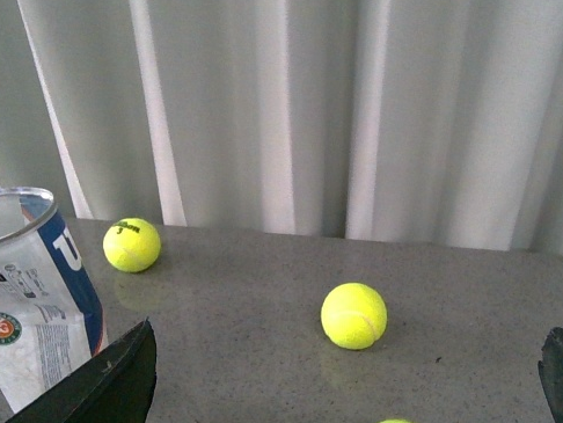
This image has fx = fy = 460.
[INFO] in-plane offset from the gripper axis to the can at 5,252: 17.4 cm left / 6.6 cm down
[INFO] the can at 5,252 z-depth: 25.4 cm
